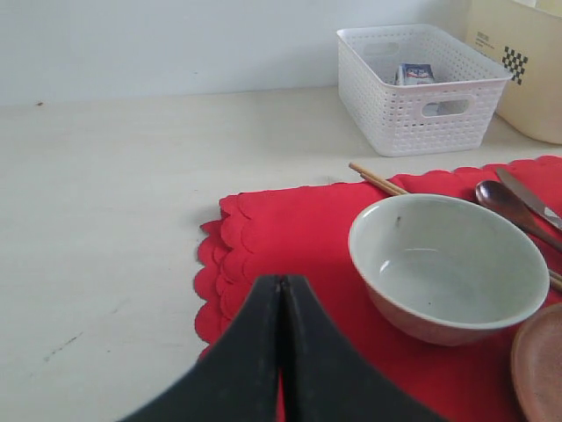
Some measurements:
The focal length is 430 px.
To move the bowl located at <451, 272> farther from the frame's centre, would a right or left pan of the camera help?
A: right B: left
B
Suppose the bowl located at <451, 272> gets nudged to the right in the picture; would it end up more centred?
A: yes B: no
B
